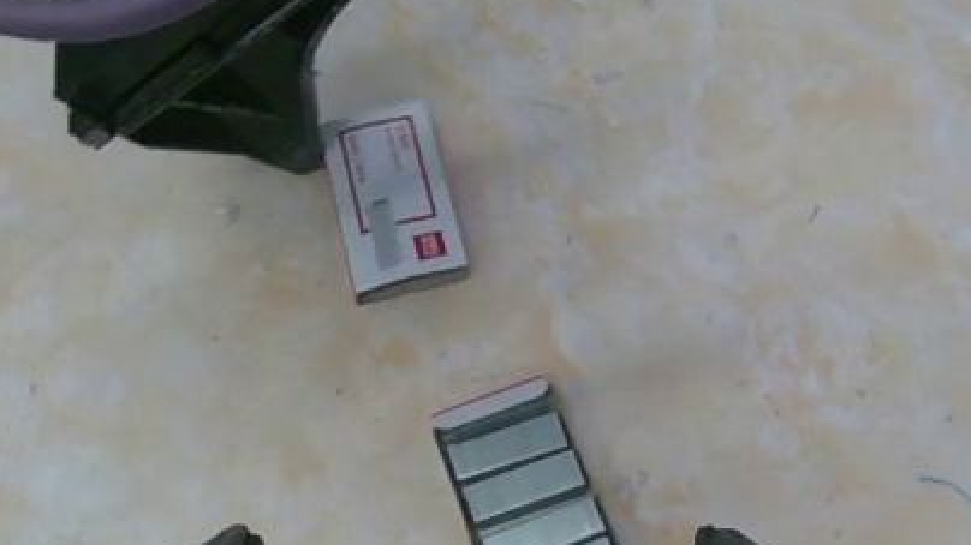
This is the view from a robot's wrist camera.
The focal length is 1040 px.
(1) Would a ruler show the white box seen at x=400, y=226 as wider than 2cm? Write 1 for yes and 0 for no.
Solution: 1
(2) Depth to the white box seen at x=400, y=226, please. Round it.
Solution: The depth is 35cm.
